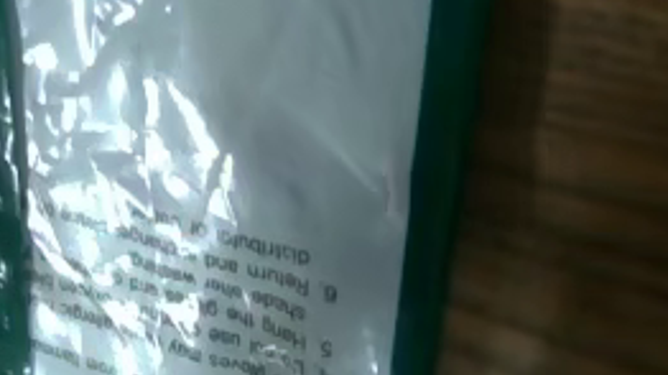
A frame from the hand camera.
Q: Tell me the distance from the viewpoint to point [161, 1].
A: 8.5 cm
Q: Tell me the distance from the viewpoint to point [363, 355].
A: 9.3 cm
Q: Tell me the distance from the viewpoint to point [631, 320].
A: 8.9 cm
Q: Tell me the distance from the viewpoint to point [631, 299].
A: 8.9 cm
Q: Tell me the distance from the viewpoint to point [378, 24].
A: 7.9 cm
